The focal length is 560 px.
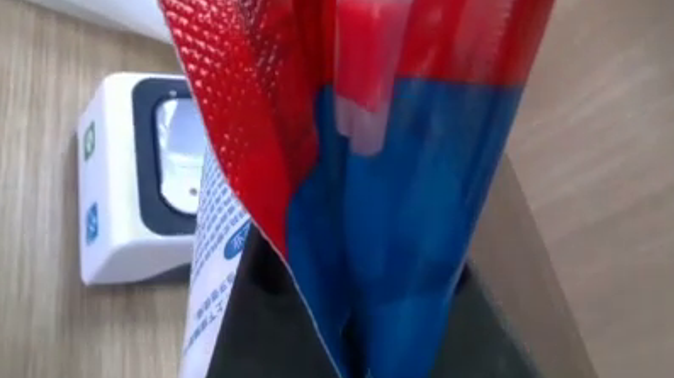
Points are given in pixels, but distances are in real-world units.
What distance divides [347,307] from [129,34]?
324mm

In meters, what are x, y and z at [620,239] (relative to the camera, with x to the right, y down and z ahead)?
(0.203, 0.036, 0.423)

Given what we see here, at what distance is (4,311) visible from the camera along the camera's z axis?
0.236m

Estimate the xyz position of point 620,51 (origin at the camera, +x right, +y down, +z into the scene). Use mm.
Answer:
(211, -104, 429)

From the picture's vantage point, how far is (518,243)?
453 mm

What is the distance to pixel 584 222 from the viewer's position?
1.455 ft

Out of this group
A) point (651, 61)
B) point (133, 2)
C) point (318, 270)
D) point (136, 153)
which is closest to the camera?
point (318, 270)

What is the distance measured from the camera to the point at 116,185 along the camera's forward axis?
23.4 cm

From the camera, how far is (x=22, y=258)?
0.816ft

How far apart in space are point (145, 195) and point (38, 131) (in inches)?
3.69

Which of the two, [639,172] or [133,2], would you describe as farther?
[639,172]

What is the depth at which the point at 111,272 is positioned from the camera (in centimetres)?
24.5

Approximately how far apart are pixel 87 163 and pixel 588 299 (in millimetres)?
365

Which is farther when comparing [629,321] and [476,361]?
[629,321]

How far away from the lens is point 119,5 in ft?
1.000

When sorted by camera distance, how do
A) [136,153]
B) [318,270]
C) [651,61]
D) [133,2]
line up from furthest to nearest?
1. [651,61]
2. [133,2]
3. [136,153]
4. [318,270]

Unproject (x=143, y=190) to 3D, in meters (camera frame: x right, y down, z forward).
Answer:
(-0.084, 0.001, 0.235)

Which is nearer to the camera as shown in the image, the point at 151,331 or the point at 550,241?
the point at 151,331

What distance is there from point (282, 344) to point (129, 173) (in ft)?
0.619

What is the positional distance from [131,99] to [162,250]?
7.4 centimetres

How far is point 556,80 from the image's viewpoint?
18.56 inches

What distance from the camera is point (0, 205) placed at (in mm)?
253

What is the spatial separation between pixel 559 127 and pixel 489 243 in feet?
0.378
